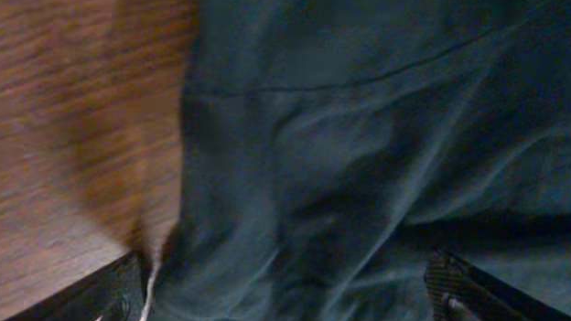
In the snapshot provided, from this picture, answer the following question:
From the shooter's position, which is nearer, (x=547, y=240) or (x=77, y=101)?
(x=77, y=101)

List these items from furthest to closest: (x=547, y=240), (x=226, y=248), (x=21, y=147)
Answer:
1. (x=547, y=240)
2. (x=226, y=248)
3. (x=21, y=147)

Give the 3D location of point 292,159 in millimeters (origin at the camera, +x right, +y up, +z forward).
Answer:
(2, 0, 102)

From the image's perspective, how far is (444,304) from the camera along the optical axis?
84 millimetres

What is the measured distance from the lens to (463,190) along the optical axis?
0.125 m

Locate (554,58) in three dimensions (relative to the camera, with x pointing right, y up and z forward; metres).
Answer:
(0.107, 0.041, 0.116)

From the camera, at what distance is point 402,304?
0.445 ft

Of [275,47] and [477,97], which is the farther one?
[477,97]

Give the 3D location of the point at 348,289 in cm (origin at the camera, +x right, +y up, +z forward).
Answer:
(2.6, -5.4, 12.3)

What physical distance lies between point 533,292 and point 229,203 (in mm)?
178

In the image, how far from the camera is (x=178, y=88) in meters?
0.085

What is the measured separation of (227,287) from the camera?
0.107 meters

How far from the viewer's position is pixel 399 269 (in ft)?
0.413

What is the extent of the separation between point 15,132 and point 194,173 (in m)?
0.046

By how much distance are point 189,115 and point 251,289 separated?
0.224 ft

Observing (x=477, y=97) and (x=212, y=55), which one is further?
(x=477, y=97)

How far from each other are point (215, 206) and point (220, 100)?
0.034 m

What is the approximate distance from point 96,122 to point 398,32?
9.5cm

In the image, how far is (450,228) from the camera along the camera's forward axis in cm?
13.0

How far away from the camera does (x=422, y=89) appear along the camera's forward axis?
0.106 meters

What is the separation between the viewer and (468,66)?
0.353ft

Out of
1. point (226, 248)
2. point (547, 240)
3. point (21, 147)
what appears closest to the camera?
point (21, 147)

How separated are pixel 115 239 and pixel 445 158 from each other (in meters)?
0.123
